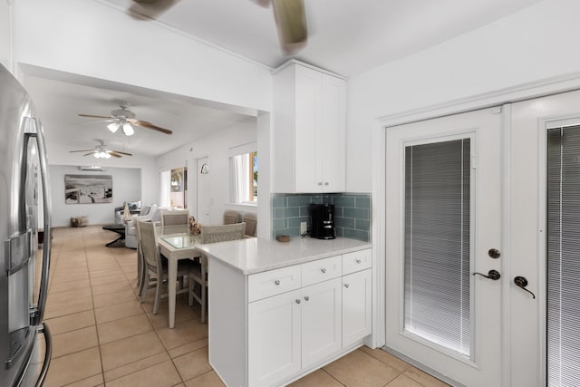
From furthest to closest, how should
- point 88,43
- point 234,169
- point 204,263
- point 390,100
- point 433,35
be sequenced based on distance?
point 234,169
point 204,263
point 390,100
point 433,35
point 88,43

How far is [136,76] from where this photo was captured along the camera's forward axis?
1703 mm

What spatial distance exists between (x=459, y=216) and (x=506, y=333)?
763mm

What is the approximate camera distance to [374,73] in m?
2.31

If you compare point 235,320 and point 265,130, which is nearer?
point 235,320

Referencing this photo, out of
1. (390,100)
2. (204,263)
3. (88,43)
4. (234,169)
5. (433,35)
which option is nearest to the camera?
(88,43)

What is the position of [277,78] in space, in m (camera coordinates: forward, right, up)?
(2.34, -0.11, 1.01)

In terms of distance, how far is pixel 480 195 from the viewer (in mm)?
1774

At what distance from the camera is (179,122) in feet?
14.9

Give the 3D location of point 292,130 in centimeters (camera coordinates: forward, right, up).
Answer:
(221, 2, 52)

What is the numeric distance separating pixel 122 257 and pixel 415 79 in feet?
18.6

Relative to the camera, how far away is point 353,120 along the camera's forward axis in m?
2.47

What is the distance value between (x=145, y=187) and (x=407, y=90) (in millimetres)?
9382

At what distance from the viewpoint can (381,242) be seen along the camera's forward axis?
232 cm

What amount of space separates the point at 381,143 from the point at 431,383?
1.84 meters

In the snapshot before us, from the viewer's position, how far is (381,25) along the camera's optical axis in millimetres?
1741

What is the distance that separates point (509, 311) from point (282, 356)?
1454mm

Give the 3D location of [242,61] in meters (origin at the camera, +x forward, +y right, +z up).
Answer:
(2.20, -0.39, 1.09)

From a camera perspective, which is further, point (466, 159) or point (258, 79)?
point (258, 79)

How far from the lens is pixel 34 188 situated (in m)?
1.06

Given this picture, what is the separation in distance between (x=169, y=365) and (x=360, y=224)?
1.92 m

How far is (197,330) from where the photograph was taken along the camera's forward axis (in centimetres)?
258

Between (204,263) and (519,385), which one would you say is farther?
(204,263)
